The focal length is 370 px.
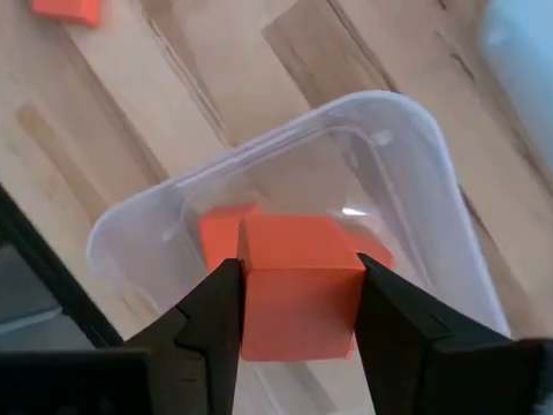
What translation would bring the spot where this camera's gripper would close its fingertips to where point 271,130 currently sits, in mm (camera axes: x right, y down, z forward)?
(-9, -61, 99)

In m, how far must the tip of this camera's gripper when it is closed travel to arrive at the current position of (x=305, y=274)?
0.02

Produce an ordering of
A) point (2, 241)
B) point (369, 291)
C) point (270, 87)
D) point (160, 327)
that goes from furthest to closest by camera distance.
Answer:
point (2, 241) → point (270, 87) → point (369, 291) → point (160, 327)

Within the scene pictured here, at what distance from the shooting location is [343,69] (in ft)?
0.66

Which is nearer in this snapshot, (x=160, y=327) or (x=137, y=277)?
(x=160, y=327)

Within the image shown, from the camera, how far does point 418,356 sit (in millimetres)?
64

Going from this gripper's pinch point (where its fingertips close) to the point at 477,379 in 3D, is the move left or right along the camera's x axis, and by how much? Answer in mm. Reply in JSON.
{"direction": "right", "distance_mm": 21}

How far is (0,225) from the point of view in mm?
229

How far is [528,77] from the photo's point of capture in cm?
19.2

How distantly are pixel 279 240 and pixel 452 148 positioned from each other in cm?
14.3

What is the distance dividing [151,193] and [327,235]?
136 mm

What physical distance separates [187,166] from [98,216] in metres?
0.07

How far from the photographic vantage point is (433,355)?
59mm

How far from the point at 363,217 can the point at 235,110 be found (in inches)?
3.71

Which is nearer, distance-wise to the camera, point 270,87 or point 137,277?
point 270,87

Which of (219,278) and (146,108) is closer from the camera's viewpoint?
(219,278)

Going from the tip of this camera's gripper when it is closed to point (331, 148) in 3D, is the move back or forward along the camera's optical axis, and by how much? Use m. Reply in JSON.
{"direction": "forward", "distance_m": 0.099}

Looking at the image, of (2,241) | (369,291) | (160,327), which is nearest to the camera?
(160,327)

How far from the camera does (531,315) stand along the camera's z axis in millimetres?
222

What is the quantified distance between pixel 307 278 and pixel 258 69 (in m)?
0.15

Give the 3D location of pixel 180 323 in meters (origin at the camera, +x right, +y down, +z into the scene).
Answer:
(-0.017, 0.021, 0.066)

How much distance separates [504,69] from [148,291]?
0.776 ft

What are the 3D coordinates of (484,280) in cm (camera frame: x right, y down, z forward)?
(10.9, 3.9, 20.1)

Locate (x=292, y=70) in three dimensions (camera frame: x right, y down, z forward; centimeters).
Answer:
(0.8, -7.3, 20.1)

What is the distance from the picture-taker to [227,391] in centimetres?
8.0

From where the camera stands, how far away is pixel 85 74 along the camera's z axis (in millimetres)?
207

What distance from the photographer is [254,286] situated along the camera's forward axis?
0.292 feet
